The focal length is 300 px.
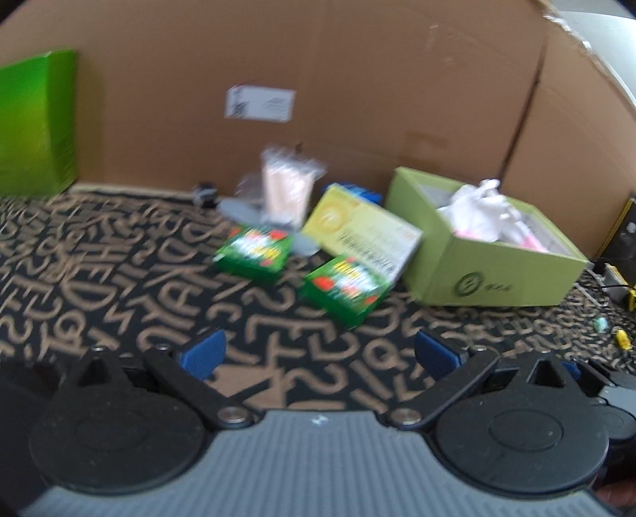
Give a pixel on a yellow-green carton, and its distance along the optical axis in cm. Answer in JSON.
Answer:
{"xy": [366, 235], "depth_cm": 30.5}

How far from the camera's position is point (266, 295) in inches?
10.02

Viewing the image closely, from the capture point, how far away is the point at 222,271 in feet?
0.876

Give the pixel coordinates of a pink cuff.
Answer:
(532,243)

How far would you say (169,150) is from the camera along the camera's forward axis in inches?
13.60

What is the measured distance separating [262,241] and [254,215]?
0.253 feet

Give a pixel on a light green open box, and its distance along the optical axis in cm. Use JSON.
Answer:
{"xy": [497, 271], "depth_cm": 27.2}

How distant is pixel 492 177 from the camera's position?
42.3 centimetres

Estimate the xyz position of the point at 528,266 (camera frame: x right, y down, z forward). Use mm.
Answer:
(237, 10, 275)

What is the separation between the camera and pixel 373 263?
296mm

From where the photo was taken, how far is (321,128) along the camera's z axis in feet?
1.172

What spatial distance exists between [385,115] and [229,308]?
0.304m

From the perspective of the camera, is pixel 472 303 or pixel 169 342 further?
pixel 472 303

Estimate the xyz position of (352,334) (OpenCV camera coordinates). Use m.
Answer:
(0.027, 0.063, 0.240)

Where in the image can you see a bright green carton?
[36,123]

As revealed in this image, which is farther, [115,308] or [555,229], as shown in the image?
[555,229]

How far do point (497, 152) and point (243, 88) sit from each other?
0.391 metres

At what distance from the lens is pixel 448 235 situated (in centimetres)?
25.2

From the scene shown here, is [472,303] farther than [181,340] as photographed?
Yes

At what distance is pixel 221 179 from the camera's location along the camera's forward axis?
380 mm

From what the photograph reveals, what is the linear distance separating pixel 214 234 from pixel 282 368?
17.7 centimetres
